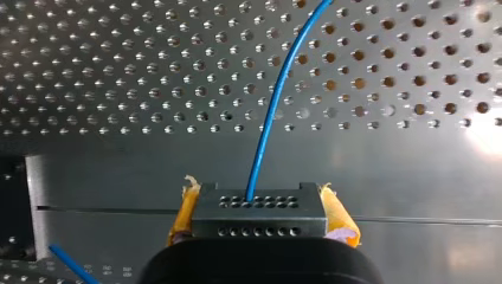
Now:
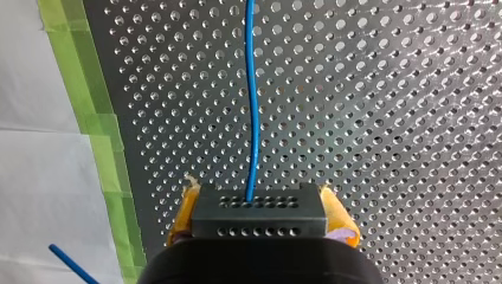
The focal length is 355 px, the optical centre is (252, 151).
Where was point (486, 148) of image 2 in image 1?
out of view
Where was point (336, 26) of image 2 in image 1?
out of view
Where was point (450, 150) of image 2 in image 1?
out of view
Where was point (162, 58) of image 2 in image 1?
out of view
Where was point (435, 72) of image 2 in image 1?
out of view
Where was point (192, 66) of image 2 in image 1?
out of view
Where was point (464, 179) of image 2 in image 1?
out of view
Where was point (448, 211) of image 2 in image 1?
out of view
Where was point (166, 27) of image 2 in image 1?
out of view
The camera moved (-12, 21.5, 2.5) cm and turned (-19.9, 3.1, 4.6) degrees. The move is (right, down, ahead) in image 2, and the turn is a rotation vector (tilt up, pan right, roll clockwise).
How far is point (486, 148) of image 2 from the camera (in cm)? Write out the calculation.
Match in image 1: out of view, so can't triangulate
Estimated depth ~ 37.0 cm
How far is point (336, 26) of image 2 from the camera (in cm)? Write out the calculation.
Match in image 1: out of view, so can't triangulate
Estimated depth ~ 33.7 cm
